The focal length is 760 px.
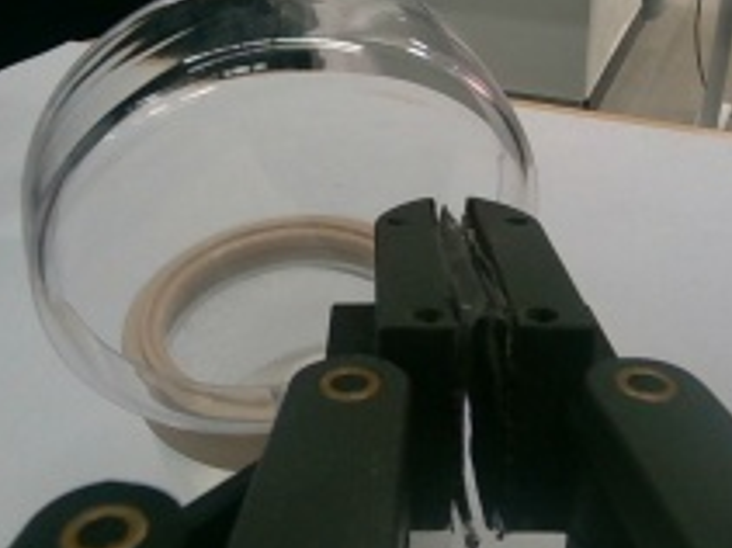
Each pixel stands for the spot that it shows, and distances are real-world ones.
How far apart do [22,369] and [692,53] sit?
224.0 cm

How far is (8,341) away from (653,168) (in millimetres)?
330

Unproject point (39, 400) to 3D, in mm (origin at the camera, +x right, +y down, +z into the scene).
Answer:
(-127, 49, 300)

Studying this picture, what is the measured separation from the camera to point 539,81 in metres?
1.785

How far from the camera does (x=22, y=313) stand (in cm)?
34.5

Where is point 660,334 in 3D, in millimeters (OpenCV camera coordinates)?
(118, 24, 301)

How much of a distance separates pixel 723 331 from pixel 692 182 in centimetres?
11.9

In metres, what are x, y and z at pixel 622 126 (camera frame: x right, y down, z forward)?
(0.155, -0.089, 0.445)

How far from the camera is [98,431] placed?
28.5 centimetres

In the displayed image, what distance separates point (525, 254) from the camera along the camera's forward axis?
0.094 metres

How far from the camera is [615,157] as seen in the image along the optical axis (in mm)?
415

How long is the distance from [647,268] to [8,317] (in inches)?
11.26

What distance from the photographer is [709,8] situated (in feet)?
7.408

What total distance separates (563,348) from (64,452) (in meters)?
0.244

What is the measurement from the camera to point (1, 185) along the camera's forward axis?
0.443 metres

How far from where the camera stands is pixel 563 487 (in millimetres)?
82

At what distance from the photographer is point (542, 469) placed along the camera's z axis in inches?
3.25
